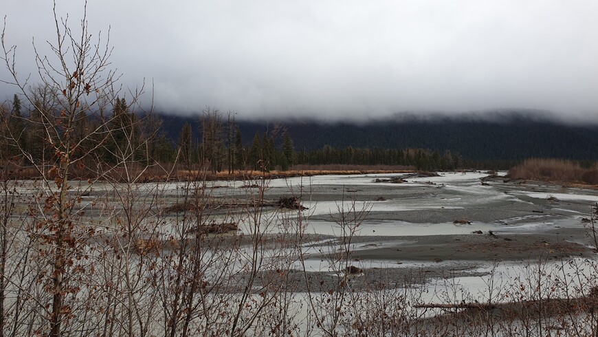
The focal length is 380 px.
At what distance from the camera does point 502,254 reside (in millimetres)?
15375

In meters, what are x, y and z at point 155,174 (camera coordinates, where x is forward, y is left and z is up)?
(5.69, 2.13, -0.09)

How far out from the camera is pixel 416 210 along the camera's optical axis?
29172mm

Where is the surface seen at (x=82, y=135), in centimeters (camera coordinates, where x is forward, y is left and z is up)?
(513, 290, 44)

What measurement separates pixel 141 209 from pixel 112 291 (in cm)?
136

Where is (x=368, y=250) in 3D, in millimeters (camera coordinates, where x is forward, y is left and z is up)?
(15703, -2841, -3378)

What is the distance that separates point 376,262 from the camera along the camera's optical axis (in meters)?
13.8

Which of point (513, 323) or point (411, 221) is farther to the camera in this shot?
point (411, 221)

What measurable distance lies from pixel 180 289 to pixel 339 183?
5769 cm

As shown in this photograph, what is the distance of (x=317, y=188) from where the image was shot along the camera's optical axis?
47.0 meters

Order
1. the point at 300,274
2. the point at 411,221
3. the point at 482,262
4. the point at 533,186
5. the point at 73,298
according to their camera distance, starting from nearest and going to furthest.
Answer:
the point at 73,298
the point at 300,274
the point at 482,262
the point at 411,221
the point at 533,186

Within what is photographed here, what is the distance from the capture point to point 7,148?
5254mm

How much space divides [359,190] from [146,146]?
1690 inches

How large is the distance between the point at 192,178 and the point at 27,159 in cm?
265

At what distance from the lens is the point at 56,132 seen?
14.1 ft

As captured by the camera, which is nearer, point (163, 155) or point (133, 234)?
point (133, 234)

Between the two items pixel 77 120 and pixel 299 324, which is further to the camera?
pixel 299 324

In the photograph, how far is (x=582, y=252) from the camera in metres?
15.4

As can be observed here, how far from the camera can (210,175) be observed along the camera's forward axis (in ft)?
19.7

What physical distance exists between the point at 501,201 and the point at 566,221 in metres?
11.6

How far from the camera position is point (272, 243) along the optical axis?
16031 mm

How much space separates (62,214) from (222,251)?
2588mm

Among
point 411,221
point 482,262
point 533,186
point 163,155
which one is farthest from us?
point 533,186
